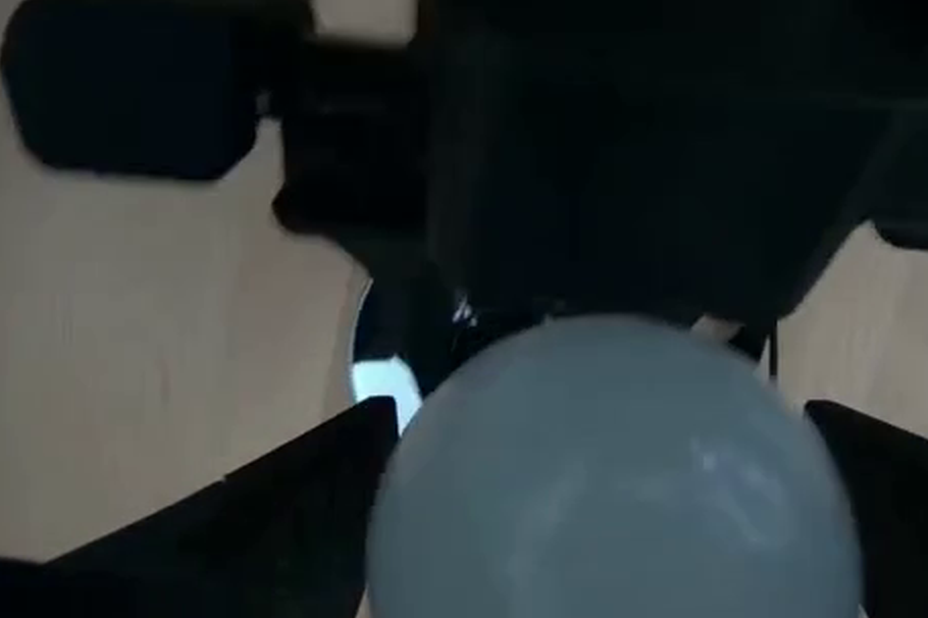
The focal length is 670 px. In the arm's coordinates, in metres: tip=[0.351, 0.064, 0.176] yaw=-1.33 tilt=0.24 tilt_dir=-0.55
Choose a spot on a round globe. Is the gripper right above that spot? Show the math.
Round globe: pixel (616, 486)
Going straight down, the gripper lands at: (602, 419)
Offset right in the image: about -0.007 m (measured in the arm's xy plane; from this camera angle, the point appears right of the landing spot)
Offset up in the image: about 0.005 m (measured in the arm's xy plane; from this camera angle, the point appears below the landing spot)
Image right, in the arm's axes = (cos(yaw), sin(yaw)) = (cos(-1.33), sin(-1.33)) = (0.238, -0.971)
Image up, in the arm's axes = (-sin(yaw), cos(yaw)) = (0.971, 0.238)
Move = offset right * image right + offset up * image up = -0.007 * (0.238, -0.971) + 0.005 * (0.971, 0.238) = (0.003, 0.008) m
Goal = tip + move = (0.351, 0.064) + (0.003, 0.008) = (0.354, 0.072) m
Length of the move = sqrt(0.003^2 + 0.008^2) = 0.009 m
Lined up (within 0.02 m)? 0.009 < 0.02, so yes
